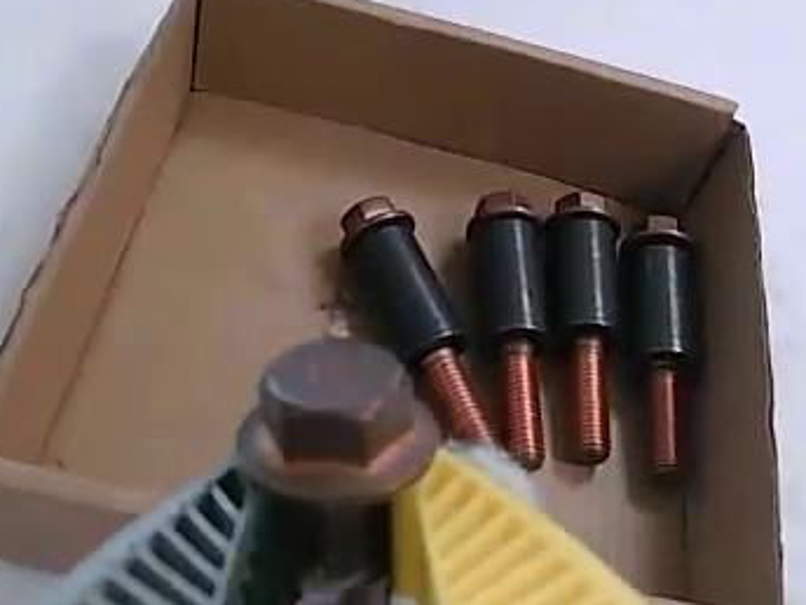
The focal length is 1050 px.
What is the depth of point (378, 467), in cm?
10.8
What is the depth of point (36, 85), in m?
0.294
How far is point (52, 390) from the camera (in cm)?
22.3
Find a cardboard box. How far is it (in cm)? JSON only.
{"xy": [279, 99], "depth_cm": 30.0}
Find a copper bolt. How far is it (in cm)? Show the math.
Location: (448, 381)
Endpoints: (435, 353), (473, 441)
Size in the image = √((473 - 435)² + (441 - 353)²) = 96 px
Physical size ≈ 2.2 cm
Distance from the camera = focal length × physical size / size in the image = 1050 × 2.2 / 96 = 24.1 cm
